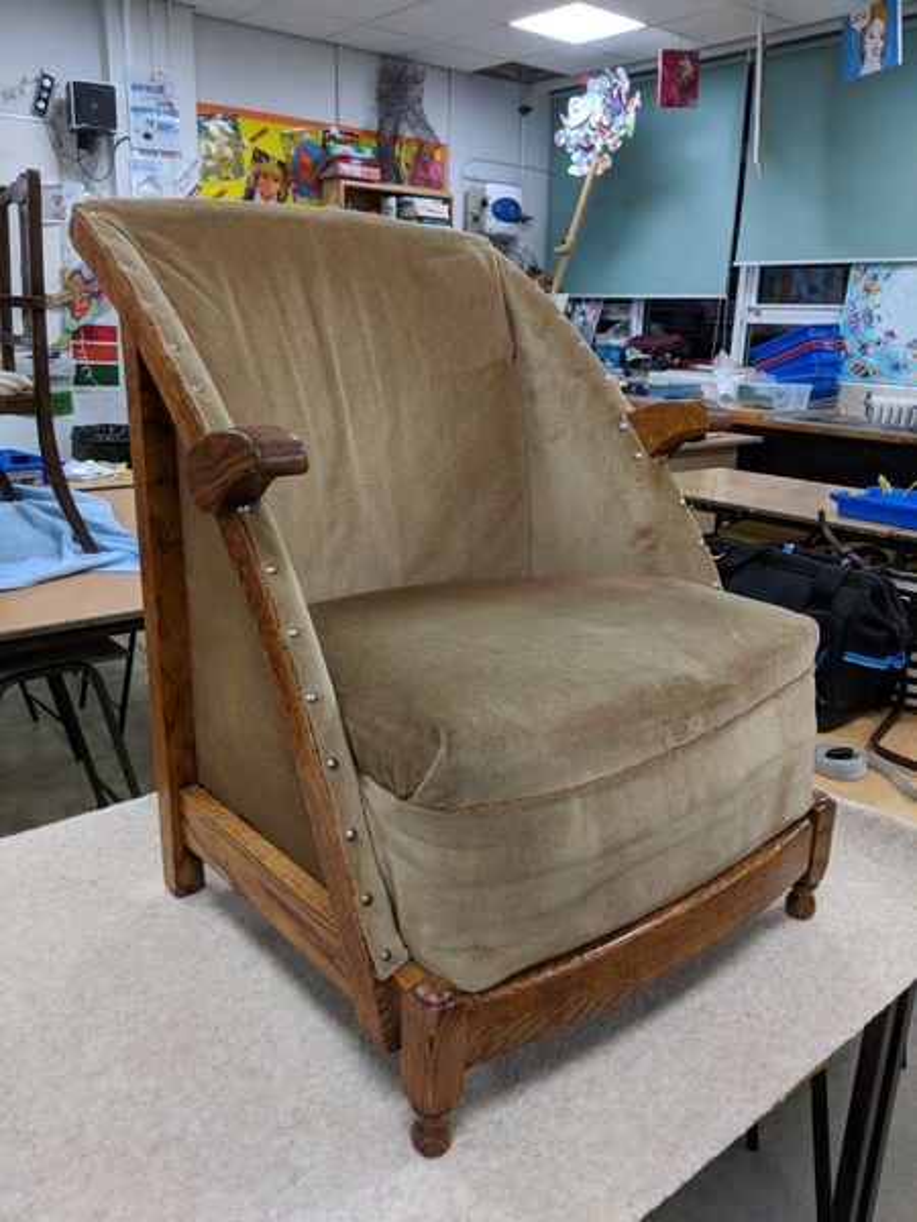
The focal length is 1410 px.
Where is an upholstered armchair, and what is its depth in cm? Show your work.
Pixel: (441, 634)
Opposite edges: (212, 202), (620, 992)
Apparent span = sqrt((620 - 212)**2 + (992 - 202)**2) = 889 px
Real span ~ 95.6 cm
Distance from the camera = focal length * real span / apparent span = 1410 * 95.6 / 889 = 151.6 cm
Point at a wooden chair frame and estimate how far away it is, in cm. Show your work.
Pixel: (335, 901)
Opposite edges: (74, 233), (571, 1015)
Apparent span = sqrt((571 - 74)**2 + (1015 - 233)**2) = 927 px
Real span ~ 94.4 cm
Distance from the camera = focal length * real span / apparent span = 1410 * 94.4 / 927 = 143.6 cm
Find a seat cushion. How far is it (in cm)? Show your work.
Pixel: (565, 750)
Opposite edges: (365, 791), (814, 701)
Apparent span = sqrt((814 - 365)**2 + (791 - 701)**2) = 458 px
Real span ~ 44.8 cm
Distance from the camera = focal length * real span / apparent span = 1410 * 44.8 / 458 = 137.9 cm
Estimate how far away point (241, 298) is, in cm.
161.9
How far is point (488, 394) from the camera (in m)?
1.820
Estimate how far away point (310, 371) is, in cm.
167.9
